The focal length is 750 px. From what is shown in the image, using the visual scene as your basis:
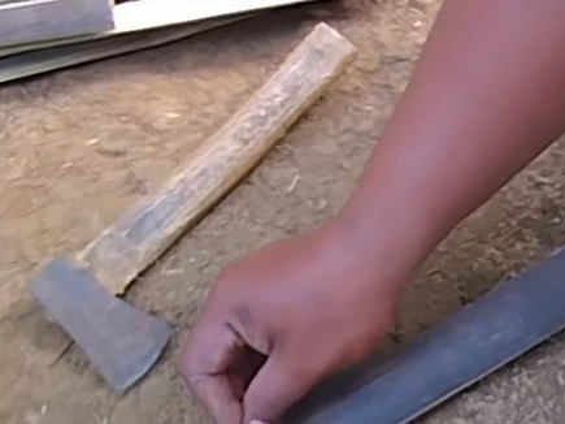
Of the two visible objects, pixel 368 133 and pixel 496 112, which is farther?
pixel 368 133

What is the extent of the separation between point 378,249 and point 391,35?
265mm

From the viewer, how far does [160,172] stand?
0.511 meters

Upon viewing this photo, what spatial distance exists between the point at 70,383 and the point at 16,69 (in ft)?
0.841

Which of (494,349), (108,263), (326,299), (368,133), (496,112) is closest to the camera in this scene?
(496,112)

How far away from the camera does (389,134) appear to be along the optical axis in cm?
37.3

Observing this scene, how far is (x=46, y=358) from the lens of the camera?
0.457 metres

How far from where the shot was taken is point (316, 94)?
517mm

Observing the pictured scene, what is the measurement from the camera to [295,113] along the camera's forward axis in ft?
1.677

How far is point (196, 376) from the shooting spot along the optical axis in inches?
14.66

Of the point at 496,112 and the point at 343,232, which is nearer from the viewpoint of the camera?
the point at 496,112

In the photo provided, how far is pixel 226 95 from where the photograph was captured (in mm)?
553

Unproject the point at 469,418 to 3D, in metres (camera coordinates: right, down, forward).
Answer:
(0.105, 0.116, 0.423)

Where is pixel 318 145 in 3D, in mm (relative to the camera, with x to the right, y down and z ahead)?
(25, -46, 522)

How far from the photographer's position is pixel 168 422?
1.432ft

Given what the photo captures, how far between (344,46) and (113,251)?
0.212 meters

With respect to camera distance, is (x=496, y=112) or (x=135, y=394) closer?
(x=496, y=112)

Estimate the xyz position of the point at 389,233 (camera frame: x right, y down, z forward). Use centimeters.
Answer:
(5.0, 1.0, 35.6)

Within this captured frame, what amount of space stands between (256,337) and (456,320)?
124mm

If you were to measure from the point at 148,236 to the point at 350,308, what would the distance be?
0.542ft

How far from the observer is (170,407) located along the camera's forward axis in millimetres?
441

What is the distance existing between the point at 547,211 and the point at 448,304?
9.6cm

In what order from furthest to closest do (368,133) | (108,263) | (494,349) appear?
(368,133)
(108,263)
(494,349)
